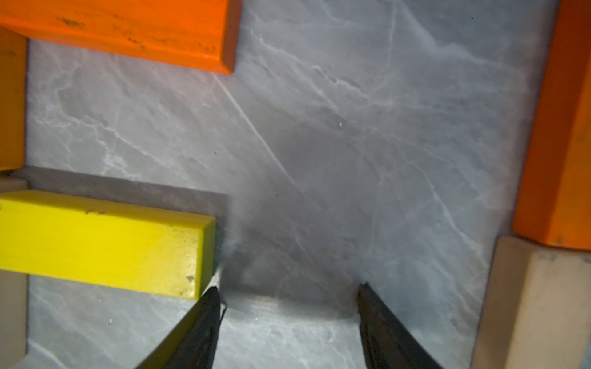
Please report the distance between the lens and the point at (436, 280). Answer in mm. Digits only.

97

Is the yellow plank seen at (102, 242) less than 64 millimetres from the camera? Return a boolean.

false

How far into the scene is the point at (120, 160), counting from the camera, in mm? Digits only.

97

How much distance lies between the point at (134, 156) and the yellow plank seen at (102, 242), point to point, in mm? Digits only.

37

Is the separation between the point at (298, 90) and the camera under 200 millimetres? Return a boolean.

true

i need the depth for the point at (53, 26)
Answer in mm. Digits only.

78

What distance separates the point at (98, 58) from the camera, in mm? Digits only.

93

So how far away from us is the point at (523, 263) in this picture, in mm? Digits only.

80

